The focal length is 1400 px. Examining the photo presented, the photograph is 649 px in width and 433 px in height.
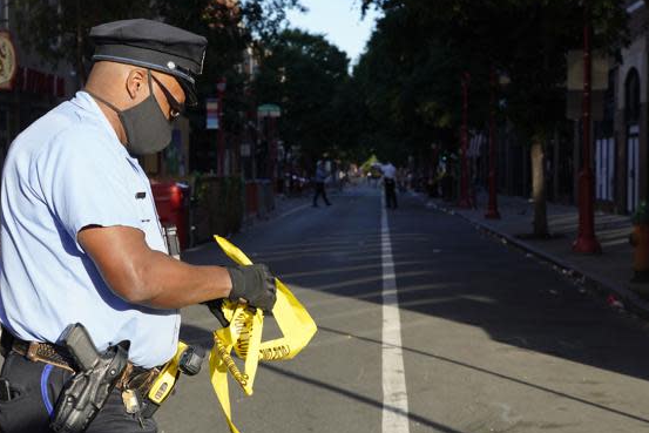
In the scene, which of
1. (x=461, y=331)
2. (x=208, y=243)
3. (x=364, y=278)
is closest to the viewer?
(x=461, y=331)

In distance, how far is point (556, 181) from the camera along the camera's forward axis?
181 ft

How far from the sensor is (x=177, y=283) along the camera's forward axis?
10.6 ft

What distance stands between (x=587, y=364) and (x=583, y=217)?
12.8 metres

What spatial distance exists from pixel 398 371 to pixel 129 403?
7346mm

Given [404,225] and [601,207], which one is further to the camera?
[601,207]

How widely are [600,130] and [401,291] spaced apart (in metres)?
29.7

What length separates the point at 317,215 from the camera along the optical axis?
47651 mm

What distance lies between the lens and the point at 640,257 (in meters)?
17.3

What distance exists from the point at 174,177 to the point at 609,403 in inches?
721

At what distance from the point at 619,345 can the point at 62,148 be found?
987 centimetres

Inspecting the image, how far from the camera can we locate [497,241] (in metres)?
29.7

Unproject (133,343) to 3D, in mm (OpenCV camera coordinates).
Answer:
(-457, 302, 3307)

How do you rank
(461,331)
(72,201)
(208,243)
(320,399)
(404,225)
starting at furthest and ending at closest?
(404,225) → (208,243) → (461,331) → (320,399) → (72,201)

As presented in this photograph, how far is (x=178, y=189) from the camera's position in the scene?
2456cm

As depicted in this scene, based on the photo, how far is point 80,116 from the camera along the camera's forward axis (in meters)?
3.30

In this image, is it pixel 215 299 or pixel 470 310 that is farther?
pixel 470 310

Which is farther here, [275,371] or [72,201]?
[275,371]

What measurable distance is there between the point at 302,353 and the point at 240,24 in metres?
22.8

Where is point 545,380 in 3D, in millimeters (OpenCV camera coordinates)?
(1601, 1195, 10203)

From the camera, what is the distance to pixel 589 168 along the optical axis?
79.4 feet

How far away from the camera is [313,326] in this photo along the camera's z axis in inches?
144

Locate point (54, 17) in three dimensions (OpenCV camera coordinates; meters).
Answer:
(-6.04, -4.46, 31.13)
